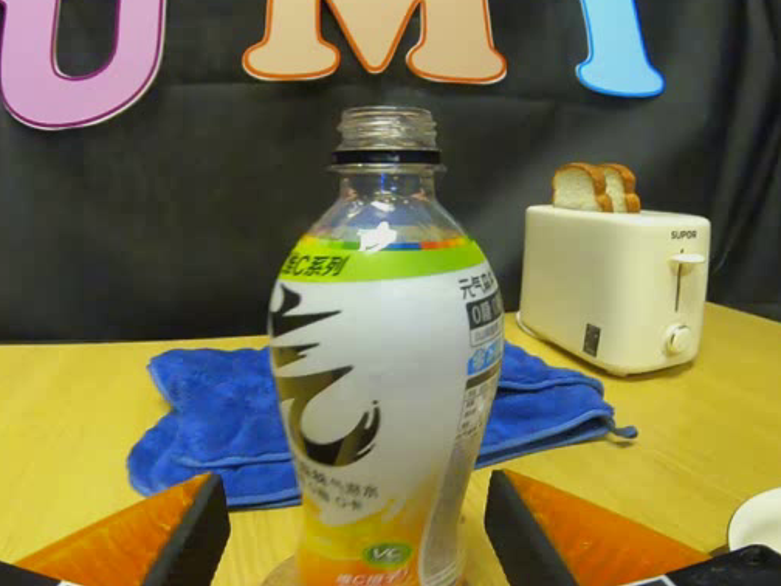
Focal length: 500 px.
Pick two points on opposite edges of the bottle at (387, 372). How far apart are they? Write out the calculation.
Actual span ≈ 5.2 cm
Opposite edges: (274, 378), (500, 367)
Span in pixels = √((500 - 274)² + (378 - 367)²) = 226 px
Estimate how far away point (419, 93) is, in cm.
61.5
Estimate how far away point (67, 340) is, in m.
0.570
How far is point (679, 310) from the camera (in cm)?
38.3
